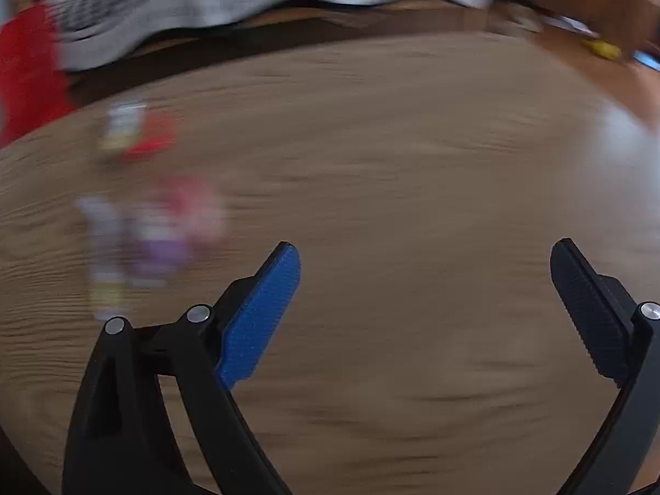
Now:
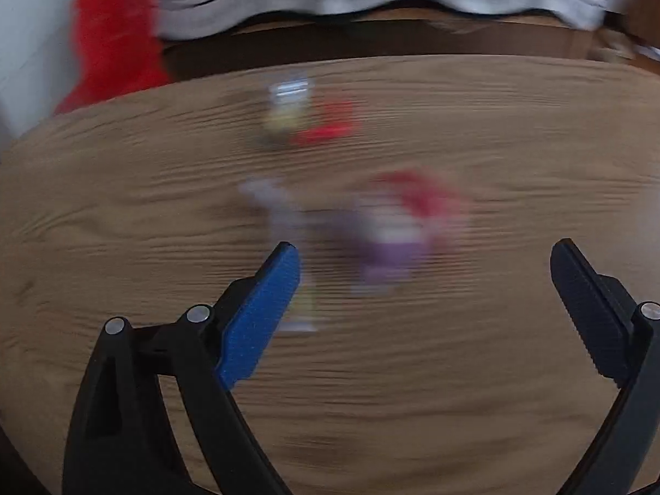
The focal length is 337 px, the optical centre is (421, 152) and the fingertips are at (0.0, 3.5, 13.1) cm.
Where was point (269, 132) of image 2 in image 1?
[103, 152]
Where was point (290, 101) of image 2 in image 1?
[122, 123]
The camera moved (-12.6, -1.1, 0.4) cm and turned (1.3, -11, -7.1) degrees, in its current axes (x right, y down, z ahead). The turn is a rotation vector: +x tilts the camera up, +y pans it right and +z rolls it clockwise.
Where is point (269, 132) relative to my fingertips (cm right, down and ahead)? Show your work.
In image 1: (103, 152)
Lens distortion: too large to triangulate
Estimated depth ≈ 28.4 cm
Right of the camera ≈ -13.9 cm
Down from the camera ≈ -1.9 cm
From the fingertips = (right, down, depth) - fingertips = (-13.9, -1.9, 28.4) - (0.0, 3.5, 13.1) = (-13.9, -5.4, 15.3) cm
Between the fingers? no
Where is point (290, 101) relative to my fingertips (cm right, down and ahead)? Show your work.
In image 1: (122, 123)
Lens distortion: too large to triangulate
Estimated depth ≈ 29.7 cm
Right of the camera ≈ -12.3 cm
Down from the camera ≈ -4.8 cm
From the fingertips = (right, down, depth) - fingertips = (-12.3, -4.8, 29.7) - (0.0, 3.5, 13.1) = (-12.3, -8.3, 16.6) cm
Between the fingers? no
